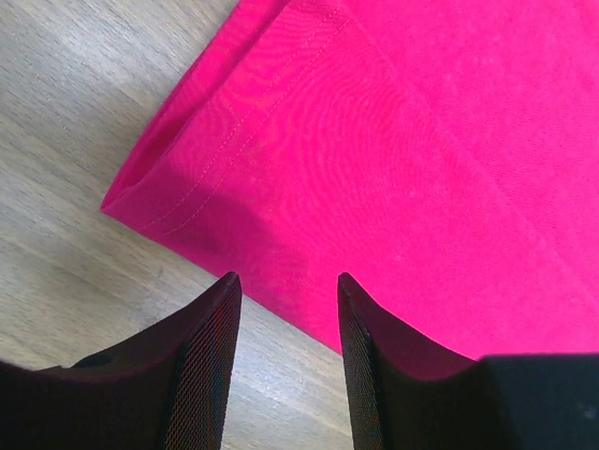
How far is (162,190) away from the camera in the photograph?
156mm

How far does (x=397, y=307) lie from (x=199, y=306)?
0.137 meters

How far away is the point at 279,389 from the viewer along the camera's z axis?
0.207m

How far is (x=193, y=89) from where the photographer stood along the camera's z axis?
0.158 metres

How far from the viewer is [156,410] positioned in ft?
0.209

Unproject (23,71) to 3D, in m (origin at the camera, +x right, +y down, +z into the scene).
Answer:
(-0.093, -0.051, 0.141)

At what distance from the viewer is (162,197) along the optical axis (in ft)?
0.516

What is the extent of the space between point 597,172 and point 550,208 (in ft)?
0.139

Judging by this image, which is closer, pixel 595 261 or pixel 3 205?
pixel 3 205

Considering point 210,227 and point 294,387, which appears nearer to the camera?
point 210,227

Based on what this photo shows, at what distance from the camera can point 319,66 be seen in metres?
0.174

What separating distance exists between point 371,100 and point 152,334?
0.141 meters

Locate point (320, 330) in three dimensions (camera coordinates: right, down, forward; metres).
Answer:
(0.010, 0.051, 0.203)

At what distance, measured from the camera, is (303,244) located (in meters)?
0.190

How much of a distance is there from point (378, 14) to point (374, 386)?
0.540ft

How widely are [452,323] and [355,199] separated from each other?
101 mm

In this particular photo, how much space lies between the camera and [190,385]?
0.082 metres

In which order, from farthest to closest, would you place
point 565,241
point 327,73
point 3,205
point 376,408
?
point 565,241, point 327,73, point 3,205, point 376,408

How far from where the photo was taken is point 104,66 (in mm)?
149

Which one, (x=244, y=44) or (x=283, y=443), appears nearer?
(x=244, y=44)

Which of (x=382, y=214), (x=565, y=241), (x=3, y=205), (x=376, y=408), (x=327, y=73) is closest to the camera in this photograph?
(x=376, y=408)

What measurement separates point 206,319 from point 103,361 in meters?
0.029

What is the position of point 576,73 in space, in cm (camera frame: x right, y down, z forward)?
(15.4, -8.4, 23.0)
